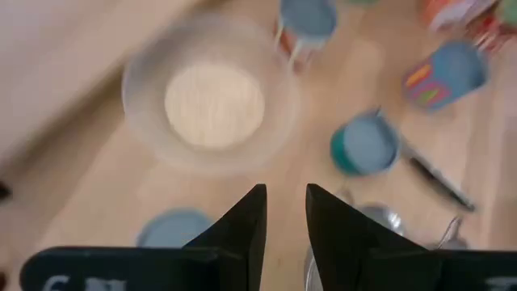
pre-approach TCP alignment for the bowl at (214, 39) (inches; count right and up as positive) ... -2.3, 2.7
